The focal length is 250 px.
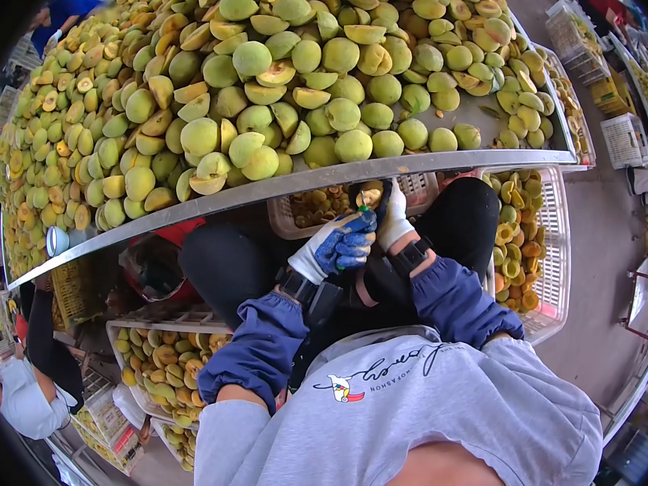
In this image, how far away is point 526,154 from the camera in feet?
1.046

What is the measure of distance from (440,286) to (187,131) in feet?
1.371

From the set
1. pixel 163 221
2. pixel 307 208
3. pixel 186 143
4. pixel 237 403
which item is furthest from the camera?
pixel 307 208

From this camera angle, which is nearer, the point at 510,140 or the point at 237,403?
the point at 237,403

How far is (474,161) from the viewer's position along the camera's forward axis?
12.77 inches

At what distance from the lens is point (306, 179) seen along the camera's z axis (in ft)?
1.079

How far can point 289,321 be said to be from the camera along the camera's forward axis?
0.348m

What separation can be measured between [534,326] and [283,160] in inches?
33.90

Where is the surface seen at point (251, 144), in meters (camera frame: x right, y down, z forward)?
(-0.094, -0.127, 0.296)

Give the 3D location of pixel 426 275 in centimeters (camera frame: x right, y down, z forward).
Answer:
(15.4, 4.8, 35.0)

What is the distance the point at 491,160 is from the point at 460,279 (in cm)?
20.4

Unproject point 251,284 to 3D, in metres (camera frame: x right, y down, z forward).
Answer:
(-0.113, 0.064, 0.374)

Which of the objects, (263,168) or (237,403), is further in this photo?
(263,168)

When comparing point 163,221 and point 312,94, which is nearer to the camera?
point 312,94

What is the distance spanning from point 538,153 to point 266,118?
1.597ft

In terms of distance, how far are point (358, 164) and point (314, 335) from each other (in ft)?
0.870

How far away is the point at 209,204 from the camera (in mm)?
332

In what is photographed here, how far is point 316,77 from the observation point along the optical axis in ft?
0.987

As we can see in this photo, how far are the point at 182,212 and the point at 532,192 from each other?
85.8 centimetres

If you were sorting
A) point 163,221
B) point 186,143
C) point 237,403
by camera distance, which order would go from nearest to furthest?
point 237,403 < point 186,143 < point 163,221

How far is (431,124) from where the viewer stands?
1.201 ft

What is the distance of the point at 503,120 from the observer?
37.3 cm

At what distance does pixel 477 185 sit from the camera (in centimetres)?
40.2
